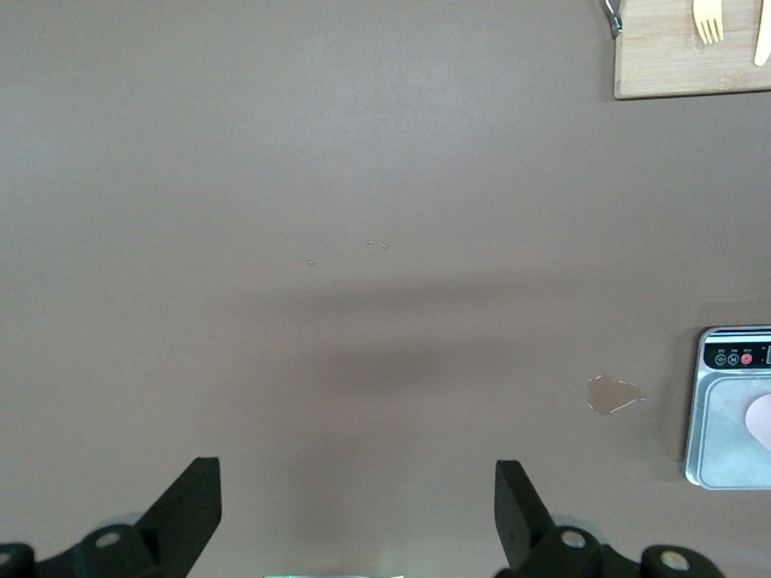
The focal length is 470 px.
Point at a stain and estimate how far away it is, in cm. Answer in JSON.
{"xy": [608, 394], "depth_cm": 56.7}
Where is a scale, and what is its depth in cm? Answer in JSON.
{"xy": [729, 442], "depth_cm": 53.9}
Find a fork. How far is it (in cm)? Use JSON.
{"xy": [711, 30], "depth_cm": 46.2}
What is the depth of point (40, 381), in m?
0.585
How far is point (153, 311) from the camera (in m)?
0.559
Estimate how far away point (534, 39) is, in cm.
47.9
